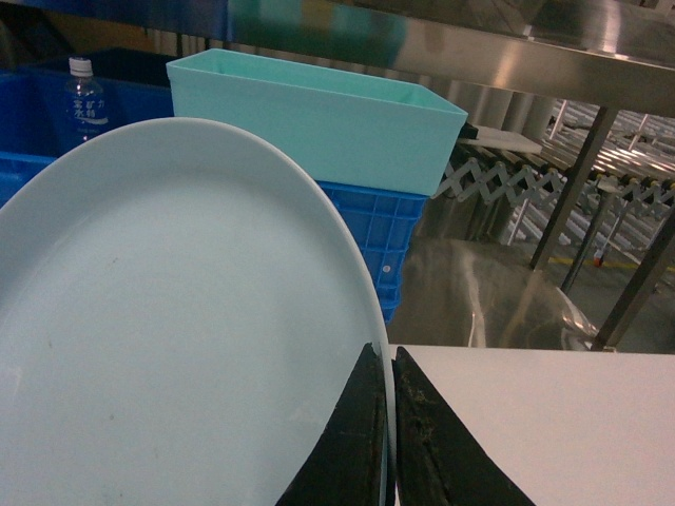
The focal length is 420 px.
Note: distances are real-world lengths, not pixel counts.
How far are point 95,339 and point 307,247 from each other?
0.08 metres

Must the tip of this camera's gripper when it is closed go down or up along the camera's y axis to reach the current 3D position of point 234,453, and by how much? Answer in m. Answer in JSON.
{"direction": "down", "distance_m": 0.029}

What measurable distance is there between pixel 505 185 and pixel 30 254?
1.49 metres

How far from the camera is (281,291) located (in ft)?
0.41

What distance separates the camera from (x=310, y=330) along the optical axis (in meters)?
0.12

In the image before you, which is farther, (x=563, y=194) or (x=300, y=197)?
(x=563, y=194)

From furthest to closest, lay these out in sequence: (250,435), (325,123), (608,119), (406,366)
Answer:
1. (608,119)
2. (325,123)
3. (250,435)
4. (406,366)

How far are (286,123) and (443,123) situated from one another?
168 mm

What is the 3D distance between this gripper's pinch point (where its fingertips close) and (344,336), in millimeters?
13

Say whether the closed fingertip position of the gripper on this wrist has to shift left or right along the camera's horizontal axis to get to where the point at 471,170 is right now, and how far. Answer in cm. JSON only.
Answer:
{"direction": "right", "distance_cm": 40.8}

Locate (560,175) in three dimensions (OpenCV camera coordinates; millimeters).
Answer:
(778, -312, 1521)

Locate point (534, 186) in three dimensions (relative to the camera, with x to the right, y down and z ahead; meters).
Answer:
(0.667, -0.268, 1.489)

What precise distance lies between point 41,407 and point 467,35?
76.4cm

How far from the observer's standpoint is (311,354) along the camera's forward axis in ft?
0.38

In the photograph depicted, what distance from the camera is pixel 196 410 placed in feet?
0.40

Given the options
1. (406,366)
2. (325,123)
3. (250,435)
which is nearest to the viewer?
(406,366)

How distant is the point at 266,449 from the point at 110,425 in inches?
2.13

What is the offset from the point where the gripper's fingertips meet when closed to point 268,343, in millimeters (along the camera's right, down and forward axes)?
(-31, 1, 20)

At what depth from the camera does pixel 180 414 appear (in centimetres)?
12.3

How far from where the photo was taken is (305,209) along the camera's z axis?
0.393 ft

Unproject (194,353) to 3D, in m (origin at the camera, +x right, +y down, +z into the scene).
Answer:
(-0.045, 0.028, 0.128)

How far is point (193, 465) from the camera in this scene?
0.12m

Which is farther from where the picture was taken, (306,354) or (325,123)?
(325,123)

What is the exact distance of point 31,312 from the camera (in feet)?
0.49

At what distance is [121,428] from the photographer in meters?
0.13

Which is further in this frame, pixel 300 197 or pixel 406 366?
pixel 300 197

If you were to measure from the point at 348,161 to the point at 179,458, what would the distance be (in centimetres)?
39.7
